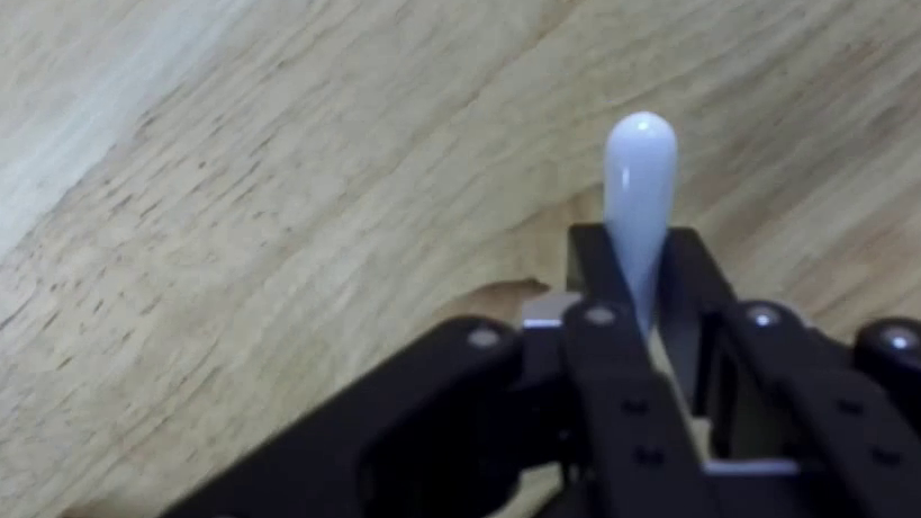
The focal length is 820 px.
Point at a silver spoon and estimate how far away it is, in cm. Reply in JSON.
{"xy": [641, 168], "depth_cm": 16.3}
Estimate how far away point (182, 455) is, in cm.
23.7
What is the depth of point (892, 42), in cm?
19.1
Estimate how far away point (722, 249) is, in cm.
20.9
